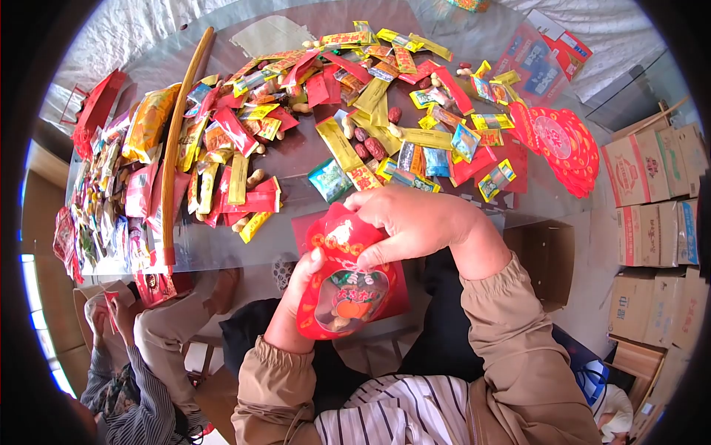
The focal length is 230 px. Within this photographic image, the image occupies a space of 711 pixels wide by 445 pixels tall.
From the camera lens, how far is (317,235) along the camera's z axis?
0.768 feet

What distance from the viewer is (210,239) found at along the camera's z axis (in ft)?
2.46

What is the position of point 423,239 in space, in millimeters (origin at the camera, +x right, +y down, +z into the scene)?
(52, 13, 213)

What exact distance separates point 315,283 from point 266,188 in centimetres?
17.7

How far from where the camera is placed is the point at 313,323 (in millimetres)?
266

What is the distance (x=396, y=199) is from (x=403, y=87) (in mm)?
278

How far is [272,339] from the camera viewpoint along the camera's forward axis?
0.27 meters

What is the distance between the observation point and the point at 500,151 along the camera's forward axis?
764mm

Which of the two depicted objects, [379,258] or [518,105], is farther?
[518,105]

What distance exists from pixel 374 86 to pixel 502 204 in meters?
0.76

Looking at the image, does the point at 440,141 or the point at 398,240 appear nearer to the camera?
the point at 398,240

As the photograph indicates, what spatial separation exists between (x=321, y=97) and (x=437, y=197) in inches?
8.74

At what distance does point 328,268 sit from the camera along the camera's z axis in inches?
9.87

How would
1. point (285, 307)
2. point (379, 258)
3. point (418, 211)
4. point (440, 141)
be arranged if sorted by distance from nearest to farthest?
1. point (418, 211)
2. point (379, 258)
3. point (285, 307)
4. point (440, 141)

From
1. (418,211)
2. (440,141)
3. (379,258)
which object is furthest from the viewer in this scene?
(440,141)

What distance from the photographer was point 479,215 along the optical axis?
219 millimetres

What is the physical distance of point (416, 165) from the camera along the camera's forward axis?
34.0 cm

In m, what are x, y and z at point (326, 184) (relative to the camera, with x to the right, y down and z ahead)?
(-0.062, -0.061, 0.327)

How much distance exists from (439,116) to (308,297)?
34.7 centimetres

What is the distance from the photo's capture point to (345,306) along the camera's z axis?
276mm

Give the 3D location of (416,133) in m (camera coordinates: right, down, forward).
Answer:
(0.076, -0.150, 0.341)

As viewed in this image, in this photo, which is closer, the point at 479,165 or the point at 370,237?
the point at 370,237

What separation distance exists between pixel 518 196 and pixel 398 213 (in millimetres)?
943
